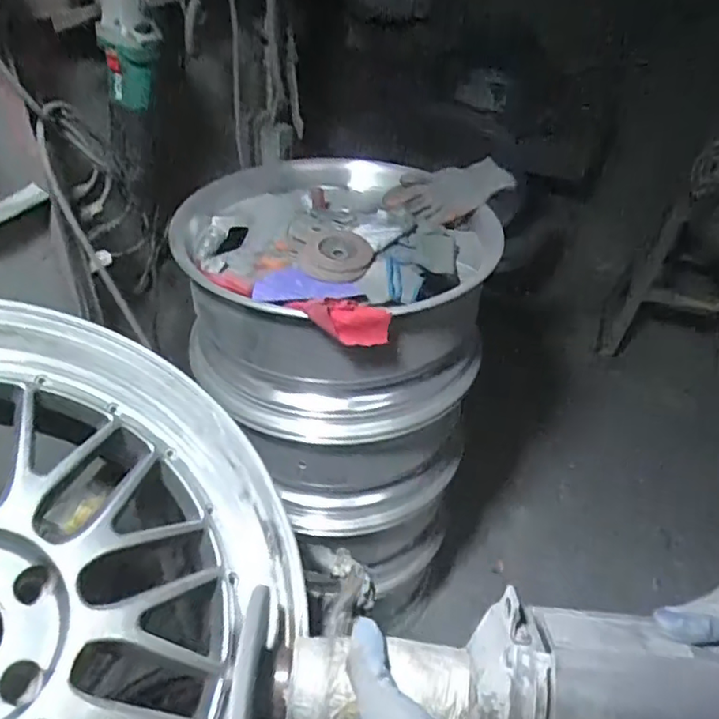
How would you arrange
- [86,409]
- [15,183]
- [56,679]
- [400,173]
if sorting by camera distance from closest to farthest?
1. [56,679]
2. [86,409]
3. [15,183]
4. [400,173]

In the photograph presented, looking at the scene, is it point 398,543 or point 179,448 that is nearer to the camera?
point 179,448

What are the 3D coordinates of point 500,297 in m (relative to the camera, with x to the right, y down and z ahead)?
(0.416, -0.183, 1.831)

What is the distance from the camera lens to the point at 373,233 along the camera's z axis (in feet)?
2.923

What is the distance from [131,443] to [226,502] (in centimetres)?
10.2

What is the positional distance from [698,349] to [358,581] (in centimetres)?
150.7

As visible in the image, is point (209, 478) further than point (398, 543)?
No

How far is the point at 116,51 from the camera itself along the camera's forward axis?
819mm

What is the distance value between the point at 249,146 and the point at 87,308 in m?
0.490

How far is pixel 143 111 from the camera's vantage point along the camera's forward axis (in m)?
0.904

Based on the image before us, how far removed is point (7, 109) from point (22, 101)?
1.9 centimetres

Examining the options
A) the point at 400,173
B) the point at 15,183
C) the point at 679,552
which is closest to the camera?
the point at 15,183

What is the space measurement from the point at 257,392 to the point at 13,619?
0.470 meters

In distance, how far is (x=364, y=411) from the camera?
89.2 centimetres

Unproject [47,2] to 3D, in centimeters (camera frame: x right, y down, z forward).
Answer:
(-38.0, -43.4, 75.5)

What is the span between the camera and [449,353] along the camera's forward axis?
2.932 feet

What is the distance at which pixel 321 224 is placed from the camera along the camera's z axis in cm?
91.9

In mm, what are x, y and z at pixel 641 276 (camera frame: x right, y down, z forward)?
(781, -231, 1715)

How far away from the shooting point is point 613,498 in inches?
59.63

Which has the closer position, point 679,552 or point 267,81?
point 267,81

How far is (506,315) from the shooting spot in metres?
1.850

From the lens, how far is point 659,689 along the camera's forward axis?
0.428 meters

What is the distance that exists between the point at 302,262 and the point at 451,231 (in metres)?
0.253
